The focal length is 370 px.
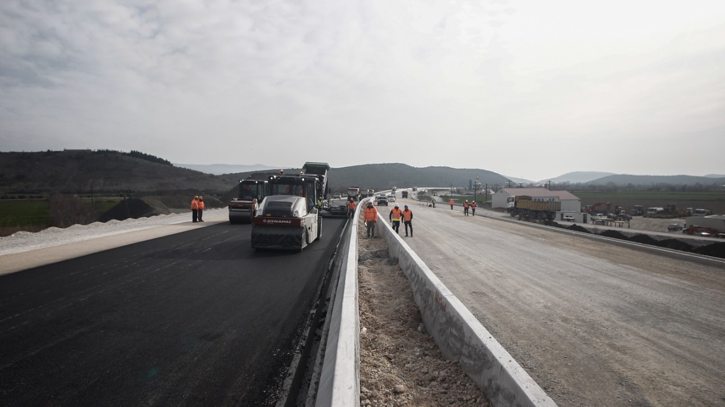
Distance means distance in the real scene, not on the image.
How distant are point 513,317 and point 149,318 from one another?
5594 millimetres

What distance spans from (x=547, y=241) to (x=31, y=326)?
53.6ft

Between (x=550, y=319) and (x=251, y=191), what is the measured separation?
19.1 metres

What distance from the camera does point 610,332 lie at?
516 cm

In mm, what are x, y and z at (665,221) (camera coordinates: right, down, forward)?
(39332, 2299, 48531)

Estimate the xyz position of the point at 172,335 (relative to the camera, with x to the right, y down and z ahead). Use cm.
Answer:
(-258, 180, 507)

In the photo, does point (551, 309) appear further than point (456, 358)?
Yes

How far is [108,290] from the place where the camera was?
7266 millimetres

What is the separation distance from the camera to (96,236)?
1567 cm

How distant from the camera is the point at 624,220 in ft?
155

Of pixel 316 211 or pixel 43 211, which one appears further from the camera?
pixel 43 211

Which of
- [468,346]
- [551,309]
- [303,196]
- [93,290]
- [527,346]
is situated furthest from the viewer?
[303,196]

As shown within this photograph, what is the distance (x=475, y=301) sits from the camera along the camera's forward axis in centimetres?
666

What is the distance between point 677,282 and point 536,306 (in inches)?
170

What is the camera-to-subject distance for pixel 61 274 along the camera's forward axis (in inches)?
337

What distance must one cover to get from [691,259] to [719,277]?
223 cm

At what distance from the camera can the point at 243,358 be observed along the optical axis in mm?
4426

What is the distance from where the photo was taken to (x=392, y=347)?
466 cm

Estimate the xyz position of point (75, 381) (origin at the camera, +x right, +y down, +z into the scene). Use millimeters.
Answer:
(-2961, 1834, 3852)

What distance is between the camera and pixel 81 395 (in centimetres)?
358

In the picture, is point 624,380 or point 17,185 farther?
point 17,185

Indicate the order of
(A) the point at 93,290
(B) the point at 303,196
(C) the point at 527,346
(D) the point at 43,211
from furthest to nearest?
(D) the point at 43,211 → (B) the point at 303,196 → (A) the point at 93,290 → (C) the point at 527,346

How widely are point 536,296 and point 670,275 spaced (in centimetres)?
440
